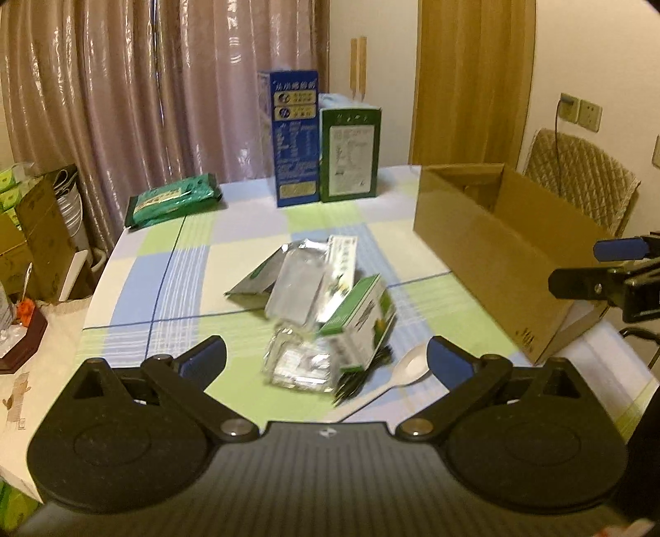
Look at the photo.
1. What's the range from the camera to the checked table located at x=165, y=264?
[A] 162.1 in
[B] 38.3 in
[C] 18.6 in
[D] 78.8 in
C
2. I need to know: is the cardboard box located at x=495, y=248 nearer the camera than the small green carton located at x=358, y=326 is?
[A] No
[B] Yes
A
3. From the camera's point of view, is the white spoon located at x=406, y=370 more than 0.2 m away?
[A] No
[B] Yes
B
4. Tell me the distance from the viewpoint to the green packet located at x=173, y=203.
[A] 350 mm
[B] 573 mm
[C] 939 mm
B
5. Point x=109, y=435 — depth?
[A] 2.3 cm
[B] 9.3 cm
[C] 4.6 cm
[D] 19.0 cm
C
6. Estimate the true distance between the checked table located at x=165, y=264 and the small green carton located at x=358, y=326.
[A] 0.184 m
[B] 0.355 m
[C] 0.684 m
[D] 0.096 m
B
